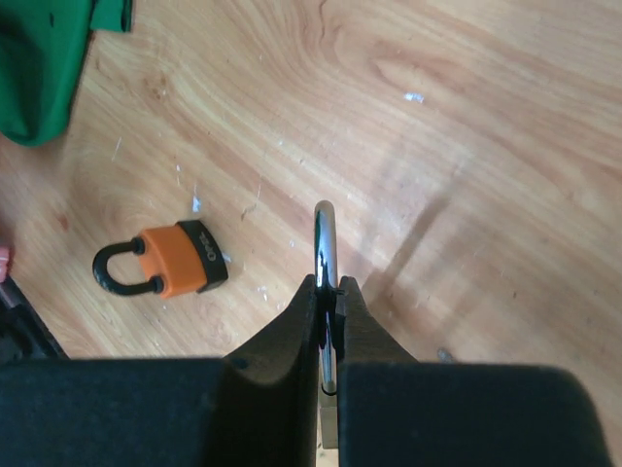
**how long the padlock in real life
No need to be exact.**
about 3 inches

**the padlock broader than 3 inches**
no

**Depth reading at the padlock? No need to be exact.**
about 10 inches

